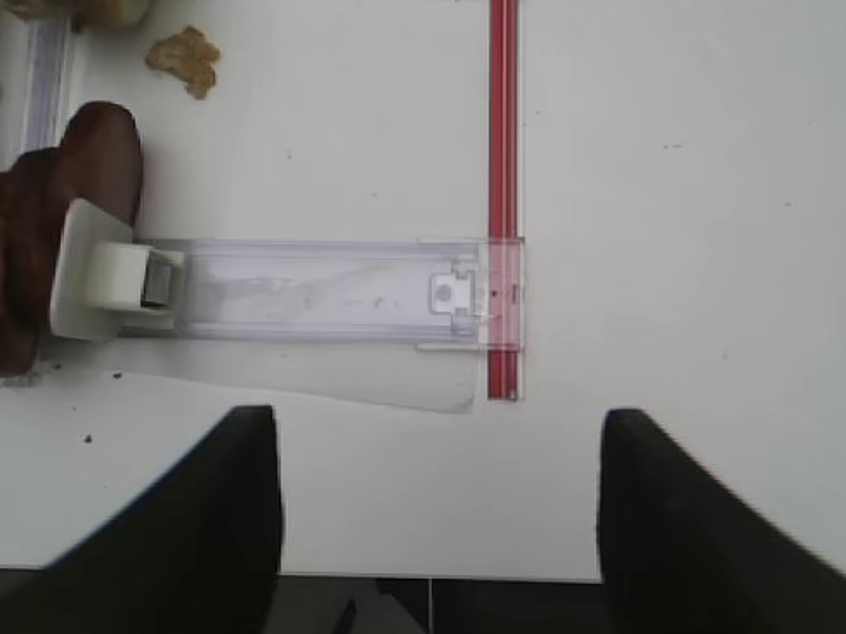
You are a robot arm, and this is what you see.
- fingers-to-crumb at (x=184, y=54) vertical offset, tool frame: Up: 2.4 cm.
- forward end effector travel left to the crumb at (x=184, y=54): 20.8 cm.
